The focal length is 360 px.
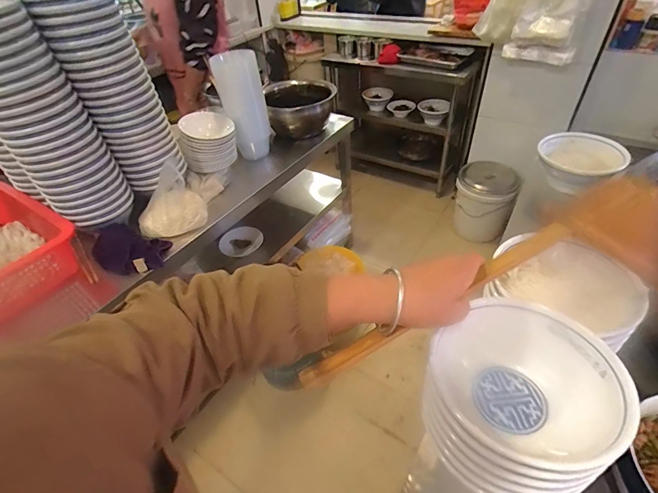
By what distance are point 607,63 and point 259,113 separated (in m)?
1.627

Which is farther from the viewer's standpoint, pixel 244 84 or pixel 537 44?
pixel 537 44

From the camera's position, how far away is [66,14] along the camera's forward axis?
2.521ft

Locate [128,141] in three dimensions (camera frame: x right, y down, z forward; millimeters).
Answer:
(-553, -291, 993)

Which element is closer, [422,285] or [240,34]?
[422,285]

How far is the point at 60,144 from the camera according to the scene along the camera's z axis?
32.34 inches

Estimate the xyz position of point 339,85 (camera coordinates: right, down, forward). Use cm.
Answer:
(7.5, -114.1, 254.2)

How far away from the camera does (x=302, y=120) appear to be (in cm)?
143.0

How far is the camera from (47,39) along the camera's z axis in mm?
791

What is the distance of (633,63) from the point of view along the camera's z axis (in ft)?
5.307

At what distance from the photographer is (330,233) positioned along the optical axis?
1.809 meters

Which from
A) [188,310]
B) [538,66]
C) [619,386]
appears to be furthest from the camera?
[538,66]

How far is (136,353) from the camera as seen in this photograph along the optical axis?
0.882 ft

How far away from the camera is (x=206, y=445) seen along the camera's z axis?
142.1 cm

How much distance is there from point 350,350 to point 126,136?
930 mm

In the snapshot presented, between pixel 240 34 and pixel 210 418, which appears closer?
pixel 210 418

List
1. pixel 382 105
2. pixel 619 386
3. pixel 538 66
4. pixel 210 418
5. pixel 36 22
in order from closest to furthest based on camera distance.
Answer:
1. pixel 619 386
2. pixel 36 22
3. pixel 210 418
4. pixel 538 66
5. pixel 382 105

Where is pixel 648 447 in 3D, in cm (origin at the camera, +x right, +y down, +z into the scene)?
(42.5, 26.8, 47.8)

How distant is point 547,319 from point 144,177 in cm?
105.7

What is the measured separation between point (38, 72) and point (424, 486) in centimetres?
103.3

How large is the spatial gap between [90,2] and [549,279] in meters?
1.059

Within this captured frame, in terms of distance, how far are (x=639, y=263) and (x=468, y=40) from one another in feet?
5.586

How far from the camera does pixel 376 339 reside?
1.240 feet
